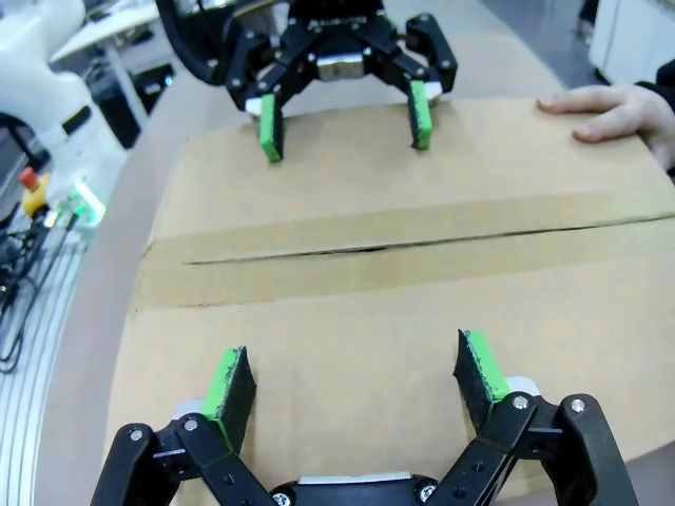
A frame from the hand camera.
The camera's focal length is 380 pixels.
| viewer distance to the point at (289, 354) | 14.8 cm |
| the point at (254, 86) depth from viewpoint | 22.1 cm |
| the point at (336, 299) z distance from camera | 16.0 cm |
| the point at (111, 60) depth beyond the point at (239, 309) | 121.5 cm |
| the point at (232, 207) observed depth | 19.8 cm |
